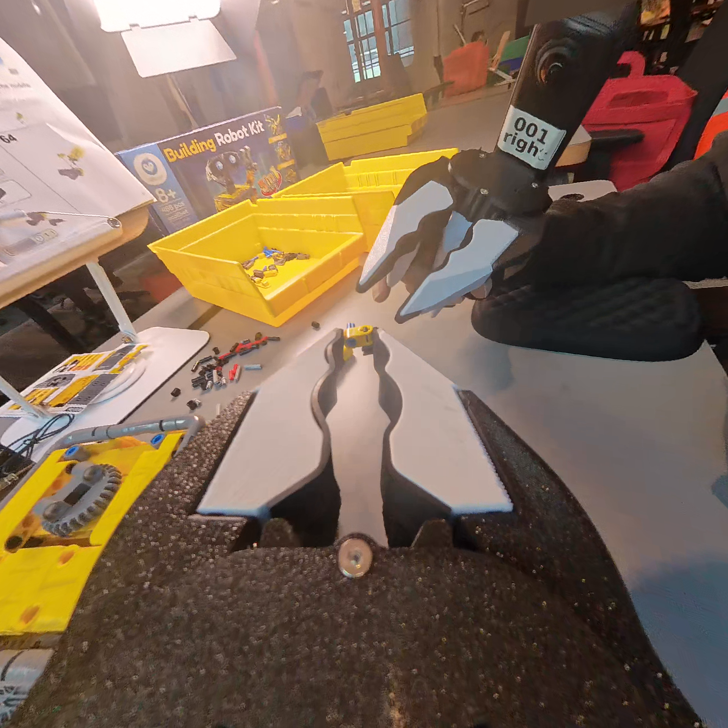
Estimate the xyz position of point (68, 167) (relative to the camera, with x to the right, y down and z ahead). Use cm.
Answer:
(-32.6, -21.7, 33.7)

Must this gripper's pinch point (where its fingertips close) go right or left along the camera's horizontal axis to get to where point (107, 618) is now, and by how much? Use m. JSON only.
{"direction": "left", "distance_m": 0.040}

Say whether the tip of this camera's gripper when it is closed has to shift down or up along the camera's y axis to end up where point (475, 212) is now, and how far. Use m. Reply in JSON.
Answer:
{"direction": "up", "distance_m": 0.090}

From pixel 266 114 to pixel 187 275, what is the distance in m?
0.375

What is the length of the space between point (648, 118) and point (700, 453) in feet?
3.066

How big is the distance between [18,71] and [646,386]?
2.248 ft

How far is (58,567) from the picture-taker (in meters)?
0.107

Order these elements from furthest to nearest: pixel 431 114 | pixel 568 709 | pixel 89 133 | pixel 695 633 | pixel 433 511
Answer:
pixel 431 114
pixel 89 133
pixel 695 633
pixel 433 511
pixel 568 709

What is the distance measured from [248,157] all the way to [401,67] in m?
3.871

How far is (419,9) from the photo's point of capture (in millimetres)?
3898

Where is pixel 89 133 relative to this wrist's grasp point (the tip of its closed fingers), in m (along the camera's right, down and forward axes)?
(-0.328, -0.261, 0.212)

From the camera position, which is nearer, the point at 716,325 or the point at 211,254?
the point at 716,325

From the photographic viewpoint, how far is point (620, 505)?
7.19 inches

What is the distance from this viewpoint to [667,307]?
0.862ft

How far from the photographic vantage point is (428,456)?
0.075 metres

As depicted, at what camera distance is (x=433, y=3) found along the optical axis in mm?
3802

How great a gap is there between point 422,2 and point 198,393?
233.39 inches

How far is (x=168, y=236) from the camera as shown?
517 mm

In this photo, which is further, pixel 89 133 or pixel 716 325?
pixel 89 133

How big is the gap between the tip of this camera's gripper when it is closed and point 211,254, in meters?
0.545

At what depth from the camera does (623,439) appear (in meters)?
0.211

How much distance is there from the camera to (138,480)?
12.8 centimetres

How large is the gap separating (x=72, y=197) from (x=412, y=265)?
382 millimetres

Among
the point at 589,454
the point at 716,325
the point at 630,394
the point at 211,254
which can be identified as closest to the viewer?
the point at 589,454

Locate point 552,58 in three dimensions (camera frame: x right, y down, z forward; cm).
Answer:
(9.9, -16.1, 16.1)

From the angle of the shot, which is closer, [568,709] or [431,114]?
[568,709]

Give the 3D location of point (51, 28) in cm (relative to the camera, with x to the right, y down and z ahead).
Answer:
(-42.8, -46.0, 41.8)
